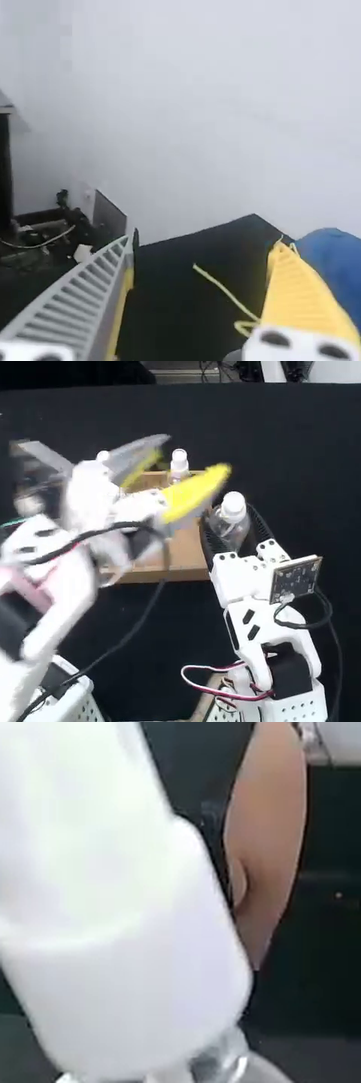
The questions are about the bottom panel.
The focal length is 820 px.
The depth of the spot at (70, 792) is 8.4 centimeters.
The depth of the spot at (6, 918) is 9.0 centimeters.
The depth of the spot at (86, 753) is 8.4 centimeters.
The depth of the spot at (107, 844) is 8.6 centimeters.
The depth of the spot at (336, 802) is 195.6 centimeters.
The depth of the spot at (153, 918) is 8.9 centimeters.
